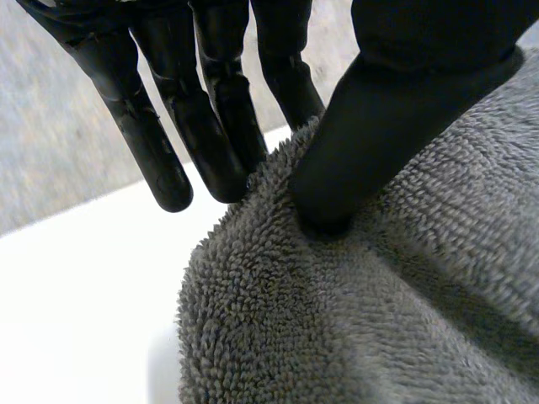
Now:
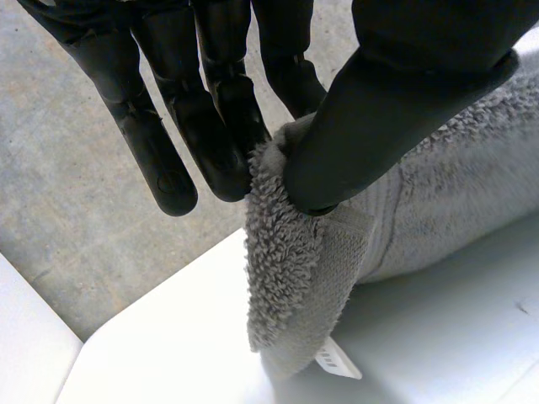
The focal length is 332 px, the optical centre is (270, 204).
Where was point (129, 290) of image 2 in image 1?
out of view
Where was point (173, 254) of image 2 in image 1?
[0, 213]
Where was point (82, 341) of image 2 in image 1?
out of view
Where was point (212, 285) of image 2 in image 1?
[28, 277]
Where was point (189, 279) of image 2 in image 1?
[7, 257]
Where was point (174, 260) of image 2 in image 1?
[0, 221]
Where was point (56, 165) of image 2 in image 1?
out of view
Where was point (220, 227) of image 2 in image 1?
[78, 190]
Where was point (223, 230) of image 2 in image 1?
[83, 194]
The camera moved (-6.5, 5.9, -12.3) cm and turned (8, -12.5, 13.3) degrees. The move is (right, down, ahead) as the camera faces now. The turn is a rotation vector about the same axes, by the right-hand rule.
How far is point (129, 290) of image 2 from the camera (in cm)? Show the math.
In image 1: out of view, so can't triangulate
Estimated depth ≈ 62.1 cm
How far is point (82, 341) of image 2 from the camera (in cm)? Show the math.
In image 1: out of view, so can't triangulate
Estimated depth ≈ 59.9 cm
